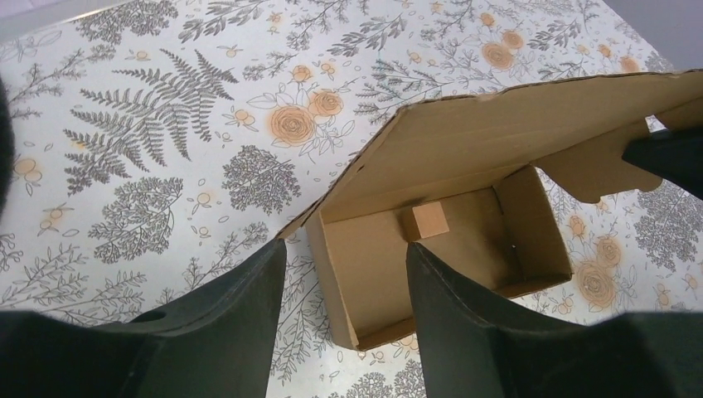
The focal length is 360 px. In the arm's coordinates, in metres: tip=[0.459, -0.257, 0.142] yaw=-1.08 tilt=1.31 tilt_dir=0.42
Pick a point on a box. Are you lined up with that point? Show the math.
Box: at (482, 143)
Going straight down, the gripper lands at: (309, 299)
Error right in the picture: about 0.056 m
Error up in the picture: about 0.046 m
Picture right, in the arm's axes = (cos(yaw), sin(yaw)) = (cos(-1.08), sin(-1.08)) = (0.471, -0.882)
Picture up, in the arm's axes = (-sin(yaw), cos(yaw)) = (0.882, 0.471)
Move = error right * picture right + error up * picture up = 0.056 * (0.471, -0.882) + 0.046 * (0.882, 0.471) = (0.067, -0.028) m
Goal = tip + move = (0.459, -0.257) + (0.067, -0.028) = (0.526, -0.285) m
Distance to move = sqrt(0.067^2 + (-0.028)^2) = 0.073 m
Lined up (within 0.02 m)? 0.073 >= 0.02, so no
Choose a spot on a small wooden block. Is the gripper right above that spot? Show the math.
Small wooden block: at (423, 217)
Going straight down, the gripper lands at: (309, 299)
Error right in the picture: about 0.082 m
Error up in the picture: about 0.060 m
Picture right, in the arm's axes = (cos(yaw), sin(yaw)) = (cos(-1.08), sin(-1.08)) = (0.471, -0.882)
Picture up, in the arm's axes = (-sin(yaw), cos(yaw)) = (0.882, 0.471)
Move = error right * picture right + error up * picture up = 0.082 * (0.471, -0.882) + 0.060 * (0.882, 0.471) = (0.092, -0.044) m
Goal = tip + move = (0.459, -0.257) + (0.092, -0.044) = (0.551, -0.301) m
Distance to move = sqrt(0.092^2 + (-0.044)^2) = 0.102 m
Lined up (within 0.02 m)? 0.102 >= 0.02, so no
